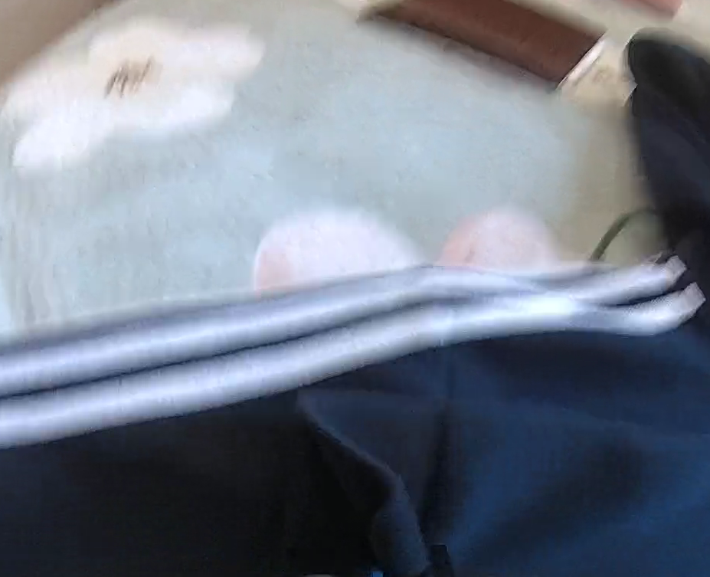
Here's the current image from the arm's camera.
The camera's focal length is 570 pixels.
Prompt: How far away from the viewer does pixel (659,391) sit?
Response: 19.8 centimetres

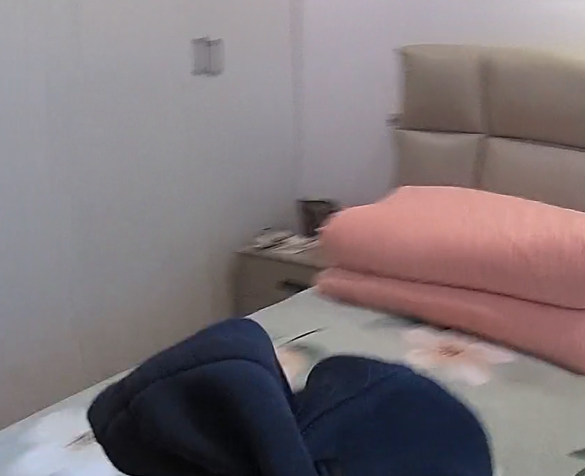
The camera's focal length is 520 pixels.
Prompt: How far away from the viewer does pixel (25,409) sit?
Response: 123.5 centimetres

